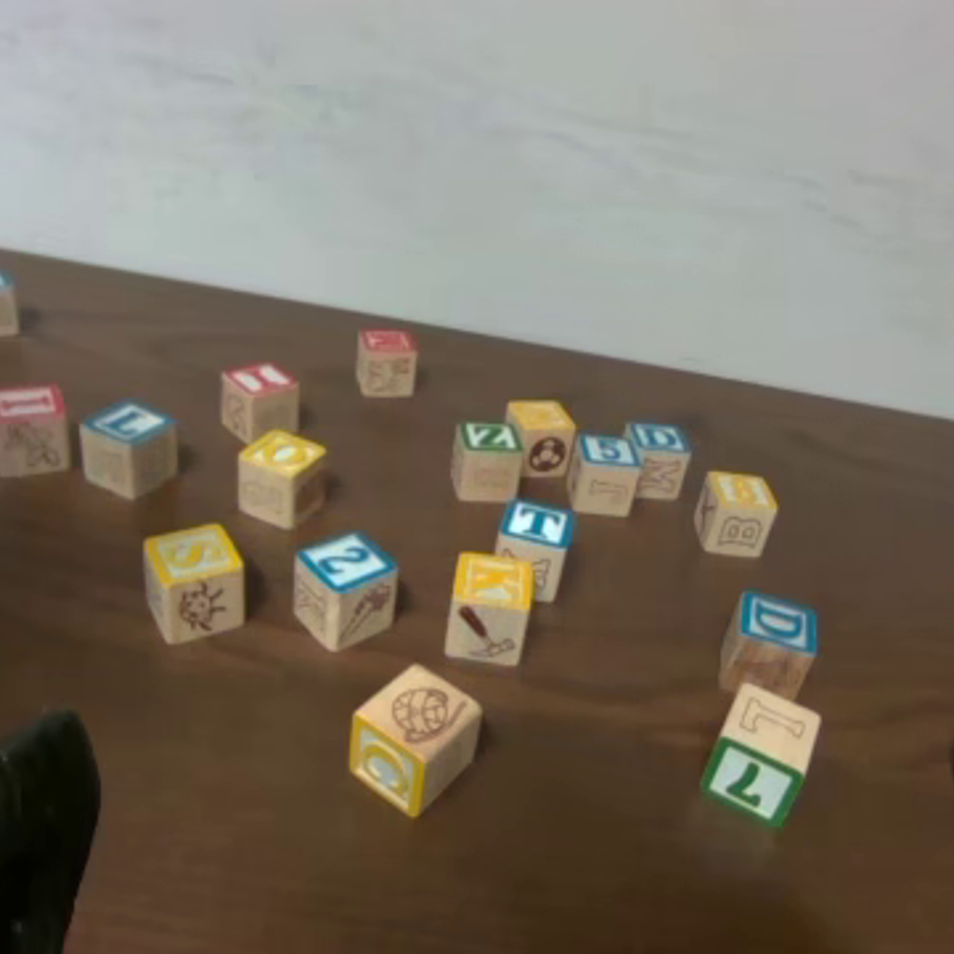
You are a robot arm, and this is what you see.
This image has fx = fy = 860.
- the pale block at [345, 568] from gripper fingertips (centimeters): 24.3
- fingertips to the green block at [751, 780] (centimeters): 22.5
